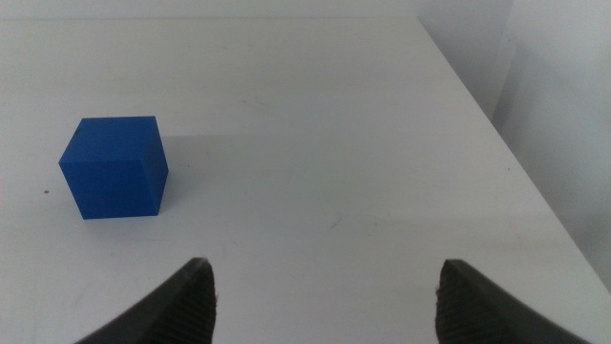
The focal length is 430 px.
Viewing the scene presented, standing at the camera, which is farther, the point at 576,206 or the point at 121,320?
the point at 576,206

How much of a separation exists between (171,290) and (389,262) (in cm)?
20.4

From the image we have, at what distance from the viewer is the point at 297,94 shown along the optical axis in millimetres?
442

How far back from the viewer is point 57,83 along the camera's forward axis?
0.444 m

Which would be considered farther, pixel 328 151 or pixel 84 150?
pixel 328 151

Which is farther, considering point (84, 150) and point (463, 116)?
point (463, 116)

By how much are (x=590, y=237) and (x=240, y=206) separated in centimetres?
38.6

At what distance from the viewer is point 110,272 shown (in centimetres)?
26.9

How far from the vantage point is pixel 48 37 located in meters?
0.530

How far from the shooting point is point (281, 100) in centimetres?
43.1

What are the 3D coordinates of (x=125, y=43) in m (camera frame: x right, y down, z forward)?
(-0.218, -0.154, 0.526)

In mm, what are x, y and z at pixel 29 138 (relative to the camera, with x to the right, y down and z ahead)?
(-236, -28, 371)

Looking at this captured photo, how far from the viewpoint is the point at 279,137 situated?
0.383 metres

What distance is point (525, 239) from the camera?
0.295 metres

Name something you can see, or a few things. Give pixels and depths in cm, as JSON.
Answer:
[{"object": "blue cube", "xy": [115, 166], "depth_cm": 27.5}]

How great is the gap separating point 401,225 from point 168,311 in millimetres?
237

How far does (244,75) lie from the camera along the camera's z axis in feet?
1.550

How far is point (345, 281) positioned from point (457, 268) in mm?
166
